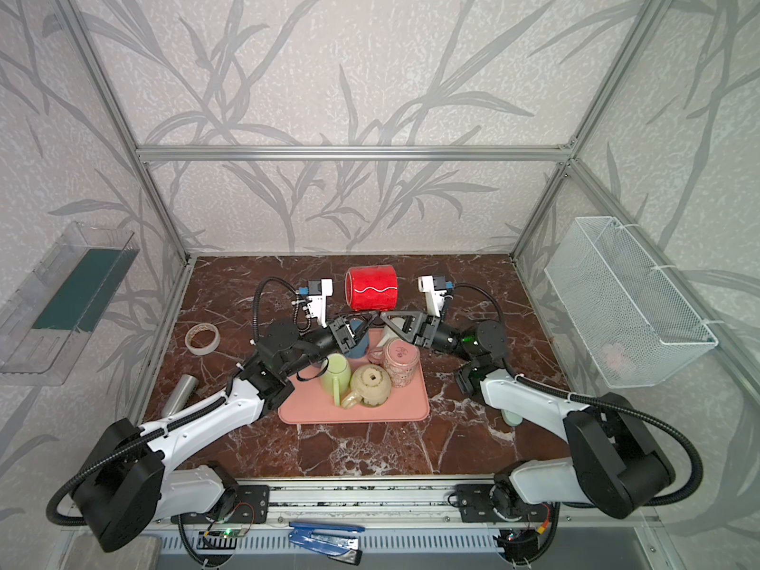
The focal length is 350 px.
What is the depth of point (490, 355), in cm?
60.2
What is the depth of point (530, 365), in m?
0.974
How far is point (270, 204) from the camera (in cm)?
112.5
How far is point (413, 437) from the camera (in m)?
0.849
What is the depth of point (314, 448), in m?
0.832
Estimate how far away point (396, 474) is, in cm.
79.6
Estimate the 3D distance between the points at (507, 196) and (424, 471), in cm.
84.7
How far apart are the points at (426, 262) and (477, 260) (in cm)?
18.0
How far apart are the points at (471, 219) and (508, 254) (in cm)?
21.9
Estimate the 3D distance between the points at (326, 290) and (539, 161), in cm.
79.8
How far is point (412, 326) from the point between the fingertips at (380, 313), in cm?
6.6
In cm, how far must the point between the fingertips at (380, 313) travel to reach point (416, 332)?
7.8
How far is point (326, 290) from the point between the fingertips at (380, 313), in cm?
12.5
